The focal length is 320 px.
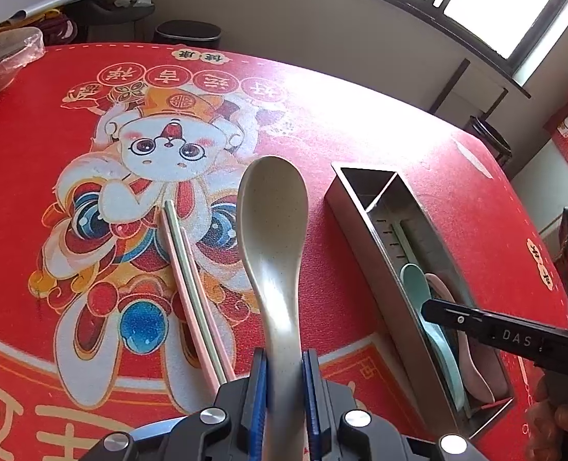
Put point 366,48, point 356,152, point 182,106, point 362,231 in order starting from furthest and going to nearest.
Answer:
point 366,48 > point 356,152 > point 182,106 > point 362,231

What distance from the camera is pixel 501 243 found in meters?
0.43

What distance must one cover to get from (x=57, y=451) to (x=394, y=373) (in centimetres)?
26.2

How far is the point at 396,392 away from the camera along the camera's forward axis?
223 mm

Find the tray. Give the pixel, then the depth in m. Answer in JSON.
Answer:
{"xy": [368, 231], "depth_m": 0.269}

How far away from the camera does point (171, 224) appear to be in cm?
24.6

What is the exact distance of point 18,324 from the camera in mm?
161

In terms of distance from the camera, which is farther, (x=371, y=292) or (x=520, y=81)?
(x=520, y=81)

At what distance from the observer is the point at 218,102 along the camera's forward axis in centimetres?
39.5

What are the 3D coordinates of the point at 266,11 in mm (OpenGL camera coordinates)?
(-64, 860, -1014)

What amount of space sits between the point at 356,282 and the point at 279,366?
0.610 feet

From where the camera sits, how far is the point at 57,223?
0.22m

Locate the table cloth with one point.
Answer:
(2,191)

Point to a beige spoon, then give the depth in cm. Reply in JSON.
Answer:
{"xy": [272, 237], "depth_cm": 13.7}

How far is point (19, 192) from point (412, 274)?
386 mm

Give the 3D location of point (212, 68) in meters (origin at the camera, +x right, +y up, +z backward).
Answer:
(-0.113, 0.265, -0.456)

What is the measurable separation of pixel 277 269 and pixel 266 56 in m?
1.29

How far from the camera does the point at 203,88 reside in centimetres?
40.8

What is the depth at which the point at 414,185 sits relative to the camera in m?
0.42

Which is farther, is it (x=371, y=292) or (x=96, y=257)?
(x=371, y=292)

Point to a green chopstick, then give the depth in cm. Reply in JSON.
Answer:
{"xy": [193, 289], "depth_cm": 21.7}
